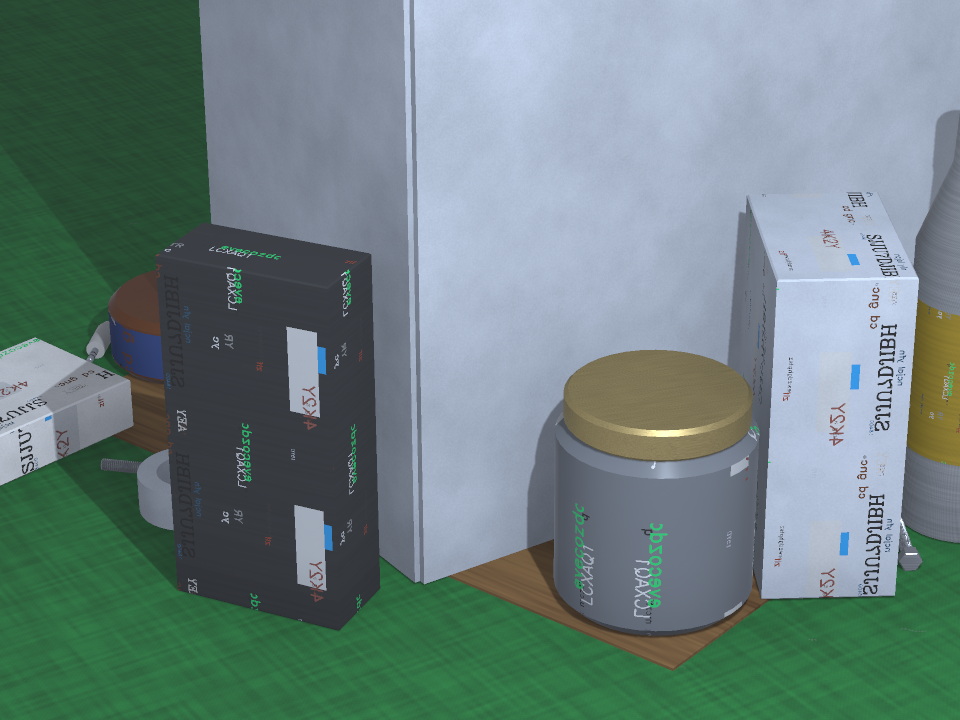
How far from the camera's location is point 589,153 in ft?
3.655

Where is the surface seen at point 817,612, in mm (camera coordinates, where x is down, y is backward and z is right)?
(112, -1131, 150)

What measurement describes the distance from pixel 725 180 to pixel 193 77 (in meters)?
0.687

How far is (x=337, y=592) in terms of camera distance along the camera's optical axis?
1.110 metres

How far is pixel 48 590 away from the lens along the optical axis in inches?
45.33

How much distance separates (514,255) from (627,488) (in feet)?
0.380

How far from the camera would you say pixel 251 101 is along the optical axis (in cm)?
116.9

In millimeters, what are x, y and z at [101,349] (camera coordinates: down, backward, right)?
(-6, -1364, -203)

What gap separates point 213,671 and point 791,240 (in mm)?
311

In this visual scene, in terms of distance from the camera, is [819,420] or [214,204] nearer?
[819,420]

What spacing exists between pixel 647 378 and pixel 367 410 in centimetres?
12.3

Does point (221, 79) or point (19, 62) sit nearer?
point (221, 79)

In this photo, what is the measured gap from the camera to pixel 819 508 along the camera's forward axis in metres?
1.118

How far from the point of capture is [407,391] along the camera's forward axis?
3.653ft

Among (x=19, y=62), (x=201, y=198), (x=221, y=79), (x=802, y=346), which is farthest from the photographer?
(x=19, y=62)

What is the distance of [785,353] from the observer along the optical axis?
1084 mm

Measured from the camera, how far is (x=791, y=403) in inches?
43.10
